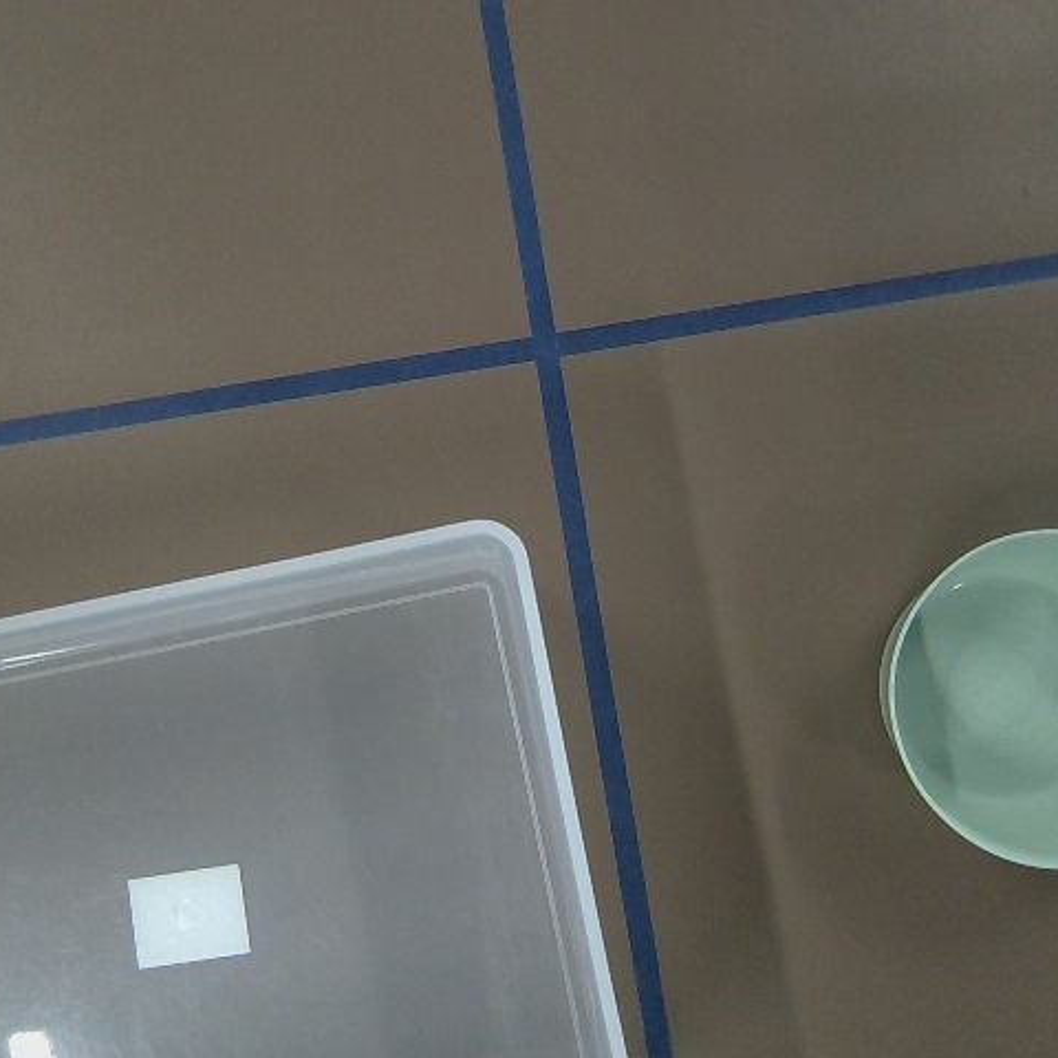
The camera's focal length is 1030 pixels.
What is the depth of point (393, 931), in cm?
40.4
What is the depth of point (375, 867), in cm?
40.6
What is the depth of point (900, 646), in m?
0.383
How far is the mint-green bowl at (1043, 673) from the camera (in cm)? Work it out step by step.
Real size ≈ 12.4 cm
Edges: (1044, 530), (1044, 867)
Size in pixels = 867 − 530 = 337 px
Distance = focal length × real size ÷ size in pixels = 1030 × 12.4 ÷ 337 = 37.9 cm
